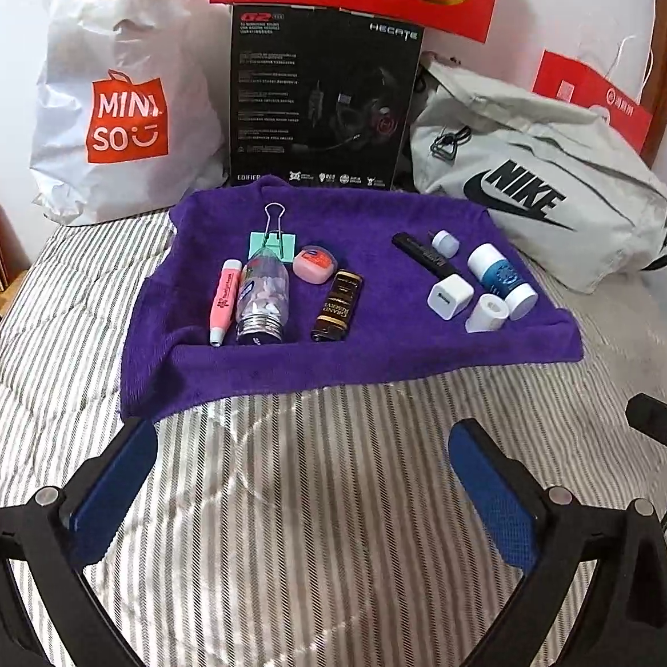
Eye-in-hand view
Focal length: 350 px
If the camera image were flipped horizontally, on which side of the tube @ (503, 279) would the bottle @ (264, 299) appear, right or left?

right

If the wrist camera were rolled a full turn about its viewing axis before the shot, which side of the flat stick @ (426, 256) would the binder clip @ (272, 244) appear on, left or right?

left

